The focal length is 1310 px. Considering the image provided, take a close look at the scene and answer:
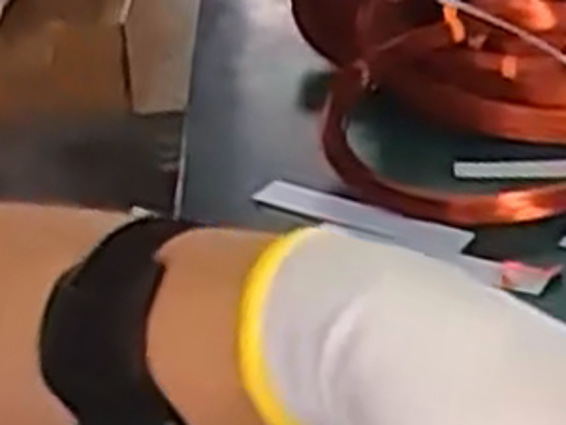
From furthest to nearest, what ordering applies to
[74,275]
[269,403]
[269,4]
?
[269,4] > [74,275] > [269,403]

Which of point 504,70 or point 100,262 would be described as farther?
point 504,70

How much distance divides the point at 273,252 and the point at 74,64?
178.0cm

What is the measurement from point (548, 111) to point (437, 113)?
60mm

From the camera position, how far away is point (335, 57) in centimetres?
78.3

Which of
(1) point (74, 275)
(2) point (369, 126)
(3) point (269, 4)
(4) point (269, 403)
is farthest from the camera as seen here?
(3) point (269, 4)

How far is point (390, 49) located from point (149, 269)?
41.9 centimetres

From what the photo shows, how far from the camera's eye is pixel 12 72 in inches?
81.14

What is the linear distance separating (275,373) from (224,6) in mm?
651

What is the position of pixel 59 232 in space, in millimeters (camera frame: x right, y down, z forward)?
(-62, 5, 364)

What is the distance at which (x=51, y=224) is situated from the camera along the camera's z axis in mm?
370

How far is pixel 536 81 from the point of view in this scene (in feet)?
2.370

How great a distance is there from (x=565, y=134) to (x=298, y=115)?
149mm

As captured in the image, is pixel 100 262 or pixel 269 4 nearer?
pixel 100 262

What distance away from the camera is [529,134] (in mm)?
697

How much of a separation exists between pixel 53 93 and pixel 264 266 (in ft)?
5.824

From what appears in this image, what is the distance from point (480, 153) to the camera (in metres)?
0.679

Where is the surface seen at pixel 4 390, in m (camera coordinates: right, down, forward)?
(-0.075, 0.048, 0.355)

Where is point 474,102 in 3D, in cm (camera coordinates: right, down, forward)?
(10.4, -5.9, 71.2)

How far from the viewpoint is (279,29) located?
85.1 cm

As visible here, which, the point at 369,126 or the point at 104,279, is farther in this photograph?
the point at 369,126

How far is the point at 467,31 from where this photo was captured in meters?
0.740

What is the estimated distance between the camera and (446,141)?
69.6cm
